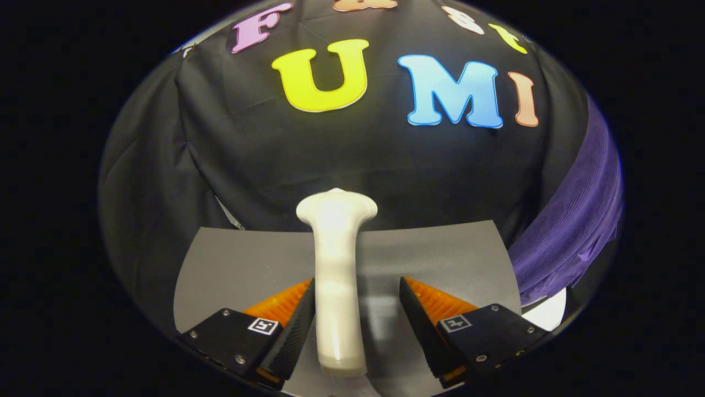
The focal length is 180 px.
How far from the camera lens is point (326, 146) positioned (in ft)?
1.741

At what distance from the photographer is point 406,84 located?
400 mm

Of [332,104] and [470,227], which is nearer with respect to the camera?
[470,227]

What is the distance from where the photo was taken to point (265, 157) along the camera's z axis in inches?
20.97

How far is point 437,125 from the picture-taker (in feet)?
1.567

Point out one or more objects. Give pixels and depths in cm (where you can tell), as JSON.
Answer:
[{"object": "black cloth wall", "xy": [358, 160], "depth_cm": 56.9}, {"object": "grey table", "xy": [242, 264]}, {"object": "white garment steamer", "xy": [336, 248]}, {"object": "purple ribbed garment", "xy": [579, 220]}]

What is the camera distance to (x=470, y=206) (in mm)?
667

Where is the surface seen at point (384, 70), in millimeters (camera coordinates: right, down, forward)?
(77, -431, 371)

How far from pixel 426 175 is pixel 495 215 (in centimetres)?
49.8

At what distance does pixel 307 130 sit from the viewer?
0.489 m

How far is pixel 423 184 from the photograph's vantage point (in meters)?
0.625

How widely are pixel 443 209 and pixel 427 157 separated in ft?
0.907

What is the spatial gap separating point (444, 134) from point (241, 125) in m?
0.670

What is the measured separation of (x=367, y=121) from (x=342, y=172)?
0.213m

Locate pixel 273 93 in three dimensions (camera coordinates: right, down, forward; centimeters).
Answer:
(-25.1, -36.5, 38.8)

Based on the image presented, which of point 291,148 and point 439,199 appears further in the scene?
point 439,199

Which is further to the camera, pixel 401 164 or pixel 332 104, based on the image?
pixel 401 164

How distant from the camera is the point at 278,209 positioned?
694 millimetres
